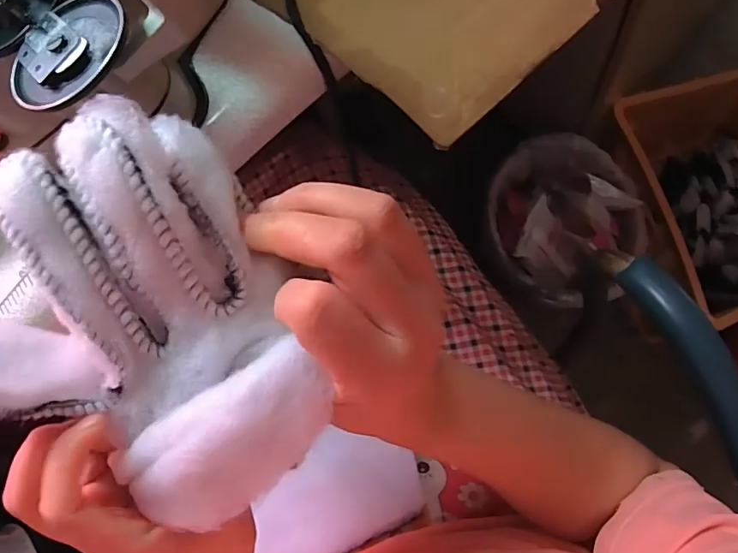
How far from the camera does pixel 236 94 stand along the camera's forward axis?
0.327 meters

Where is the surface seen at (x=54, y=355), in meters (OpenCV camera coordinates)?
(-0.117, 0.028, 0.170)

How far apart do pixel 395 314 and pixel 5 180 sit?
0.143 m

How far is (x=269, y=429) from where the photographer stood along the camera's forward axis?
17.6 centimetres

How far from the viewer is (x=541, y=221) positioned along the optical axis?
0.743 meters

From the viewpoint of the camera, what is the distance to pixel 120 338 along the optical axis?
0.170 meters

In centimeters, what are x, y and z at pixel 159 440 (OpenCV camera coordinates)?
(-7.3, 5.9, 17.1)

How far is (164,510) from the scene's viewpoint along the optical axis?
176 millimetres

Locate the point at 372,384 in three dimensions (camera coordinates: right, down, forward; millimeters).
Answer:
(2, 36, 177)

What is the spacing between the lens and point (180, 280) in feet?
0.570

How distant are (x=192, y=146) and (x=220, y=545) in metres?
0.173

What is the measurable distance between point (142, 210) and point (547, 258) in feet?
2.258

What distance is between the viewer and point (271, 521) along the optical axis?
0.357m

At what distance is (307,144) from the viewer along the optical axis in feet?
1.609

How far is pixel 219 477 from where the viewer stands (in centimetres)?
17.5
